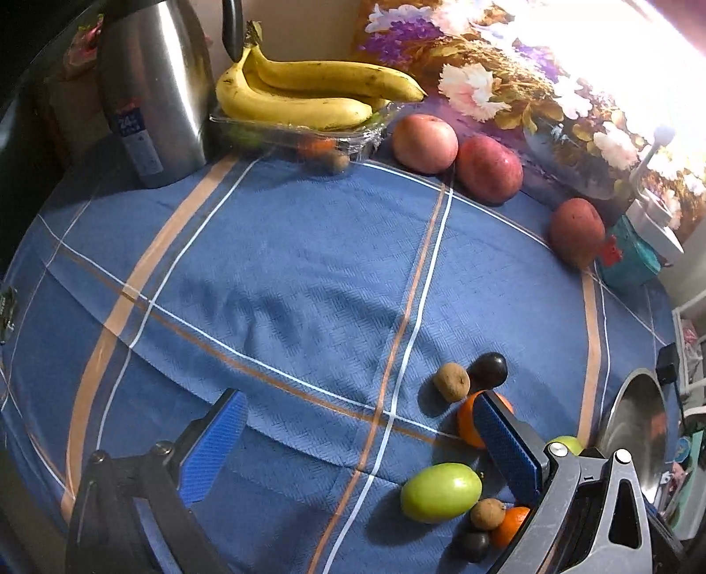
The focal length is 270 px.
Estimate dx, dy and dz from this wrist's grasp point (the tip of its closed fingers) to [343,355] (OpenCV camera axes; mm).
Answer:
(-10, -4, 55)

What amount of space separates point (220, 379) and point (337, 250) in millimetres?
134

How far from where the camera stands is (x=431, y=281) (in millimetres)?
216

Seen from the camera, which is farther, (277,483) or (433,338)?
(433,338)

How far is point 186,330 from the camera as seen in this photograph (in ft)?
0.570

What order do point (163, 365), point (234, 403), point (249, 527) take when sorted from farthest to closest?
1. point (163, 365)
2. point (249, 527)
3. point (234, 403)

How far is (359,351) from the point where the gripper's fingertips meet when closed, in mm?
58

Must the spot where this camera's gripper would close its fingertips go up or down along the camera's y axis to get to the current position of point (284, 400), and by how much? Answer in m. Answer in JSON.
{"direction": "down", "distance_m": 0.024}

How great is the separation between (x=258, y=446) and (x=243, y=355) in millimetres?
63

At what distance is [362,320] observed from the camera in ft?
0.640

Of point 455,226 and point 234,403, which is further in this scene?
point 455,226

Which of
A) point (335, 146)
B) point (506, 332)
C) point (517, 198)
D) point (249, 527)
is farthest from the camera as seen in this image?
point (517, 198)

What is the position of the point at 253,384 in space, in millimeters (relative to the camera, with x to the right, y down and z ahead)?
(-70, 50, 168)

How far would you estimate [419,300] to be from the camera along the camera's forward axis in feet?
0.681

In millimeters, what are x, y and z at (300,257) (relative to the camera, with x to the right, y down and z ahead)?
(-45, -42, 208)

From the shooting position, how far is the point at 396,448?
16.4cm

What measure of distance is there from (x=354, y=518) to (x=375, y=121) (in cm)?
32.4

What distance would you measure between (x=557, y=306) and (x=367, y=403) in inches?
8.51

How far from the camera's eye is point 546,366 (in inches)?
7.75

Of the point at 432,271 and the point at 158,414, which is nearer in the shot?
the point at 158,414

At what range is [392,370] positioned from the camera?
0.604 feet

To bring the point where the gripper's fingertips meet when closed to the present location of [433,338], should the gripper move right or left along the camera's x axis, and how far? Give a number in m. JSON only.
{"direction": "right", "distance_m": 0.056}

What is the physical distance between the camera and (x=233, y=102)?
0.189 metres

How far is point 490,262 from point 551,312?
84 millimetres

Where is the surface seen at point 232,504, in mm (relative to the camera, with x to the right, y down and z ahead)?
(-84, 130, 134)

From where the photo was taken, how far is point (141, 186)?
0.720 ft

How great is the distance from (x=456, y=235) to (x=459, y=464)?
196 millimetres
